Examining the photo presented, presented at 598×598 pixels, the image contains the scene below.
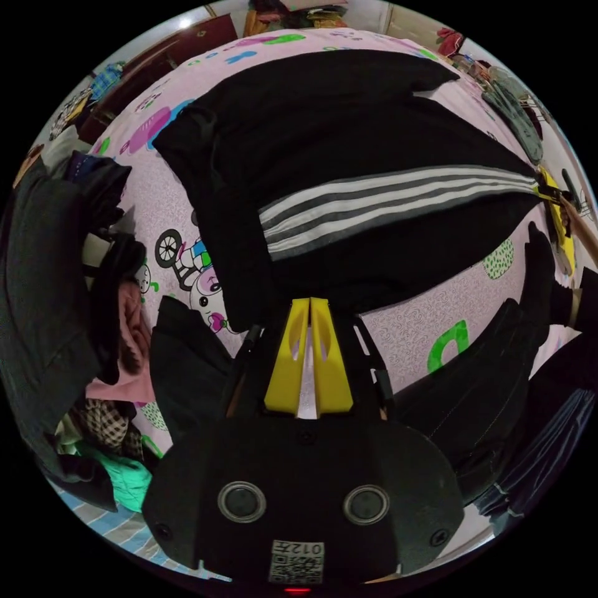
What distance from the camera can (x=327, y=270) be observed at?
0.511ft

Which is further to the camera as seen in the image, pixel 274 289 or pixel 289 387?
pixel 274 289

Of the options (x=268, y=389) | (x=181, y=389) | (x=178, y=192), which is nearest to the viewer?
(x=268, y=389)

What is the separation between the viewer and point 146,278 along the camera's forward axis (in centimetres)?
17.5

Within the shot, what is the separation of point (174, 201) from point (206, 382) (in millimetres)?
211

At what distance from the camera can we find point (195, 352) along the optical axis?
146 mm

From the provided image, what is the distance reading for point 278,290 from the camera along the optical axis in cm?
16.6

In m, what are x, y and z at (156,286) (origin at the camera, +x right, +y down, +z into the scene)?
(-0.181, -0.022, 0.176)

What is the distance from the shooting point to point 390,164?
0.14m

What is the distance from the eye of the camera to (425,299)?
16.3cm

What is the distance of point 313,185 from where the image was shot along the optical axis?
0.477 feet

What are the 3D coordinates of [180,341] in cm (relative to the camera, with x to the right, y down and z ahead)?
(-12.1, 3.8, 15.0)

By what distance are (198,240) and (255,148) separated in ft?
0.38

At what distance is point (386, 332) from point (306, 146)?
211 mm

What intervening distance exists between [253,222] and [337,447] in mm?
176

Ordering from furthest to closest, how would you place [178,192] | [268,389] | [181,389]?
1. [178,192]
2. [181,389]
3. [268,389]

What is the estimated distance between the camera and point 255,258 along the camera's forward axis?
0.533 feet

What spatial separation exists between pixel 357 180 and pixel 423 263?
0.350ft

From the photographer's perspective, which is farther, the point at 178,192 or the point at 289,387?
the point at 178,192

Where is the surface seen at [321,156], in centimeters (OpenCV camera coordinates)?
(2.0, -14.9, 14.0)

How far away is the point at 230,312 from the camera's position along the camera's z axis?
171mm

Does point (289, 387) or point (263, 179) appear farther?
point (263, 179)

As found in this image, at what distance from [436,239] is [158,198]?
34.4 cm
